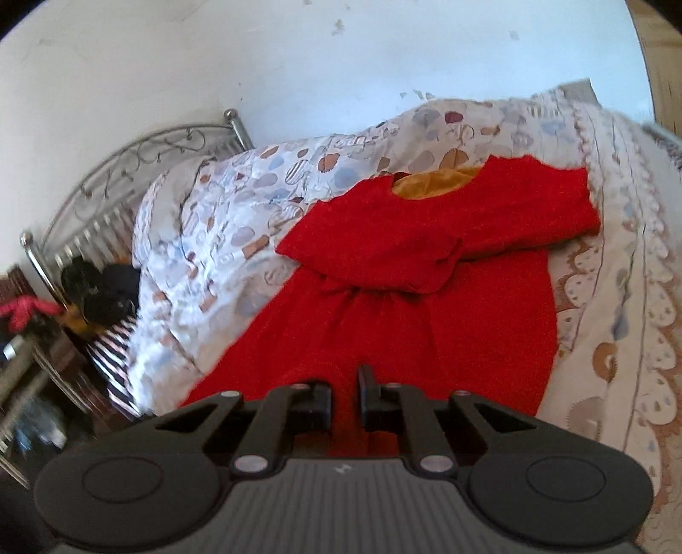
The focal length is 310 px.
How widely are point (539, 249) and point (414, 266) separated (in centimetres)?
14.0

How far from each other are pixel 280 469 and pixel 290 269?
441 mm

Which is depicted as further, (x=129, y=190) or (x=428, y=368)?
(x=129, y=190)

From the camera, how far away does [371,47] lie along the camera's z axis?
111.4cm

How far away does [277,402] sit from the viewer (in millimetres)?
84

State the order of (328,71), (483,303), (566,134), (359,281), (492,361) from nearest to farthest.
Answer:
(492,361), (483,303), (359,281), (566,134), (328,71)

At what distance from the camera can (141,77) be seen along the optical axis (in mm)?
1183

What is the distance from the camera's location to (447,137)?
1.772ft

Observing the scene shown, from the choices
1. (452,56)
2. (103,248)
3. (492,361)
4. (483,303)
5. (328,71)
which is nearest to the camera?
(492,361)

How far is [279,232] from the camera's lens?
0.62 meters

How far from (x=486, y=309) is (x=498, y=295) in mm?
19

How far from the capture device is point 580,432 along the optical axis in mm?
129

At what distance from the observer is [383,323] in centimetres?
28.0

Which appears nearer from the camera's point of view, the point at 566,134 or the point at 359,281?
the point at 359,281

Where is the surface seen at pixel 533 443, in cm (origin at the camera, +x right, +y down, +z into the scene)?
(4.3, 3.3, 5.7)

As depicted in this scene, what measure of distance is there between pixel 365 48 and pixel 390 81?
0.677ft

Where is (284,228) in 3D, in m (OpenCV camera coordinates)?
(-0.123, -0.139, 0.627)

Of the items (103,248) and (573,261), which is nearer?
(573,261)

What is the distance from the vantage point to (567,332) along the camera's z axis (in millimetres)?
199

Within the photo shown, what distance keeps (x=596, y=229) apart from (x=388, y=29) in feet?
4.41

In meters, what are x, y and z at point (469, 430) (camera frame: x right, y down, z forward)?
(0.031, 0.033, 0.069)

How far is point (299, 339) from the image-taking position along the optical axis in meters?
0.33

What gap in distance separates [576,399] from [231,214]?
74.9 centimetres
